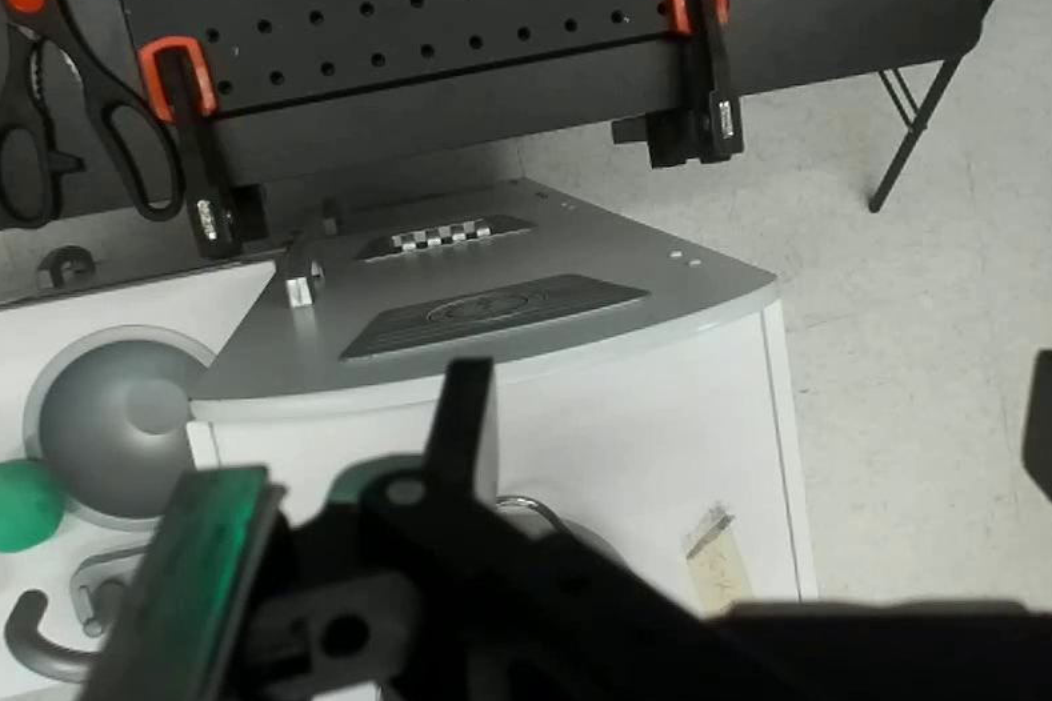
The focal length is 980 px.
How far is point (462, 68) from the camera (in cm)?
51.3
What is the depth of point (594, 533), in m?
0.43
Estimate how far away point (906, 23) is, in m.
0.55
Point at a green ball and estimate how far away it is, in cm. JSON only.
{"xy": [20, 500], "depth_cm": 70.8}
